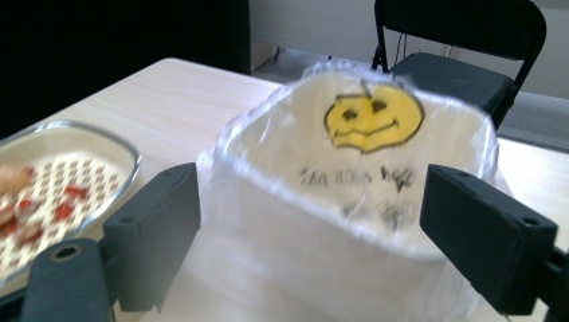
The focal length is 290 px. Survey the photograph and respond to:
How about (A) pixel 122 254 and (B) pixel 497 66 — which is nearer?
(A) pixel 122 254

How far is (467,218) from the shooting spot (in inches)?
3.08

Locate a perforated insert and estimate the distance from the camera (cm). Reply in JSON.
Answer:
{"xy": [46, 187], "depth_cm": 23.8}

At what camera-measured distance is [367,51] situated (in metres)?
1.58

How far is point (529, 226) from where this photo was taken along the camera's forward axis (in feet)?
0.21

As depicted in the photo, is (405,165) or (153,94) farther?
(153,94)

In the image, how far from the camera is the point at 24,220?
0.702 ft

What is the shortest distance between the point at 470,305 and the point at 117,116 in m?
0.56

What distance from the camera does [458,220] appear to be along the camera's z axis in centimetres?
8.2

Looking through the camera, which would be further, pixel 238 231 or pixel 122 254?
pixel 238 231

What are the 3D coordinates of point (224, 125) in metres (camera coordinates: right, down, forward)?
(-0.097, -0.058, 0.478)

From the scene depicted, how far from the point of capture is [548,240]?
6.3 centimetres

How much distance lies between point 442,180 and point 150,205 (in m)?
0.08

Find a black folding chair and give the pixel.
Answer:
[463,46]

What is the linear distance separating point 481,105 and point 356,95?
864 millimetres

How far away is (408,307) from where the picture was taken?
241 millimetres

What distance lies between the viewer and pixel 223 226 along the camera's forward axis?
0.31 m

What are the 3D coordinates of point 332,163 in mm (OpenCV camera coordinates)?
(53, 3, 324)

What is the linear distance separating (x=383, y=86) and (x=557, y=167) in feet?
1.03
